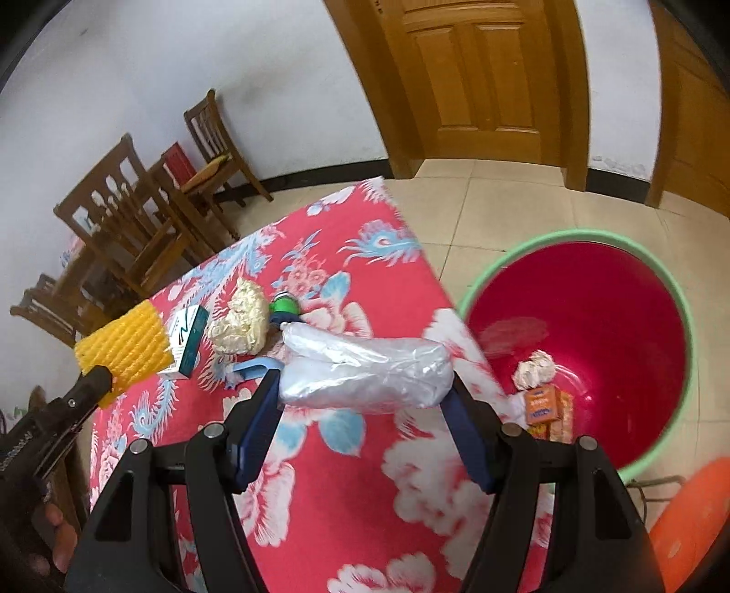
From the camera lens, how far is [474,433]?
0.075 m

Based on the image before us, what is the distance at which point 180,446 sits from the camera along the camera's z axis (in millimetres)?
66

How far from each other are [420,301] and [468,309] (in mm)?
56

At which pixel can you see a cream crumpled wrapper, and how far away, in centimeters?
(239, 324), 21.5 centimeters

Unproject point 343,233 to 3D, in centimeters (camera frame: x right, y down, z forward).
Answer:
(-2.0, -7.6, 30.4)

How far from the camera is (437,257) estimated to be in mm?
982

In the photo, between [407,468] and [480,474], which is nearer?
[480,474]

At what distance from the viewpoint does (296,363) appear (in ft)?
0.362

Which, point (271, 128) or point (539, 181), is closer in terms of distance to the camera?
point (539, 181)

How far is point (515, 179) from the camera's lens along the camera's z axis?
108.8 centimetres

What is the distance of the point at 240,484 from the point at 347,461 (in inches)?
4.43

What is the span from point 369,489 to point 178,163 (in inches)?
97.22

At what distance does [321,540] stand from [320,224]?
32.1 cm

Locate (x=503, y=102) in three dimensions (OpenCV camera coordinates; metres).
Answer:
(0.662, -0.934, 0.935)

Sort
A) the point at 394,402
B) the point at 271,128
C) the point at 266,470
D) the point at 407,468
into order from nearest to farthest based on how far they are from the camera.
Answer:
the point at 394,402 → the point at 407,468 → the point at 266,470 → the point at 271,128

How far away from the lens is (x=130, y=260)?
87.7cm

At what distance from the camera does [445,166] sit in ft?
4.313

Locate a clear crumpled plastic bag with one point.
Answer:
[365, 374]

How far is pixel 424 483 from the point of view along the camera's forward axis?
0.136m
